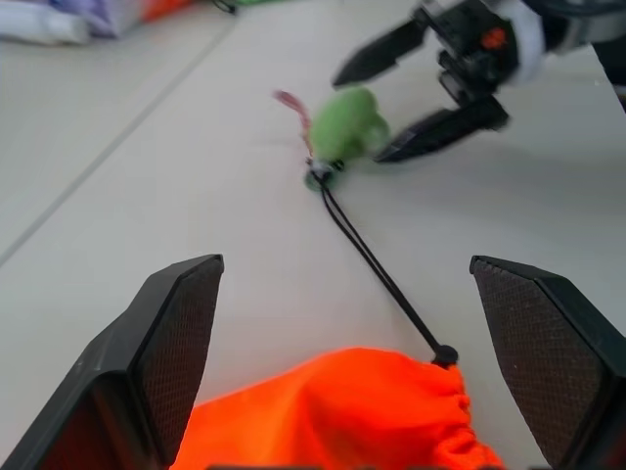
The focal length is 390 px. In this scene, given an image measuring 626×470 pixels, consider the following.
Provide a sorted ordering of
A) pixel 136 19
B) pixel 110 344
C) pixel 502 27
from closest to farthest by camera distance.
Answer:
pixel 110 344 → pixel 502 27 → pixel 136 19

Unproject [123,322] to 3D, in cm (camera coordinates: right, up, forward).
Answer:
(-3.3, -1.4, 6.7)

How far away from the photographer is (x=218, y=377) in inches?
6.85

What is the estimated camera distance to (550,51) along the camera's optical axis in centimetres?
21.4

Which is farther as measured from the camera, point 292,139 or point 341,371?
point 292,139

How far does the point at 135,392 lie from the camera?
6.0 centimetres

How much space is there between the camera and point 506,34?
0.20 meters

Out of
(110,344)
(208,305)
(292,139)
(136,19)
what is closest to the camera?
(110,344)

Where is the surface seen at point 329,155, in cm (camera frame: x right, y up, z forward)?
(1.1, 5.5, 25.0)

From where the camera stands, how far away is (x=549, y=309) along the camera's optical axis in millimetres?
72

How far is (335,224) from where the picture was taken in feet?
0.76

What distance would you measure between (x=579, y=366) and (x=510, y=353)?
0.071 ft

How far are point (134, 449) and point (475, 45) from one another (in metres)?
0.24

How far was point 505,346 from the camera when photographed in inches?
3.46

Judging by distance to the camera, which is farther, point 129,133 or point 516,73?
point 129,133

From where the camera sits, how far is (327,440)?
128 millimetres

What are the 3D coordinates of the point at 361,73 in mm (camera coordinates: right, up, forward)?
(34, 115, 264)

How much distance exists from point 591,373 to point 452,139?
0.622ft

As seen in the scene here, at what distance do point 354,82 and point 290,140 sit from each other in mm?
61

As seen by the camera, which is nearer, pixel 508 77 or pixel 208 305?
pixel 208 305

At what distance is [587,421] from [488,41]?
208mm

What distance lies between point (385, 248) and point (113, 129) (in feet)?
0.78

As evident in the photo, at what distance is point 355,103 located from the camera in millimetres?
240
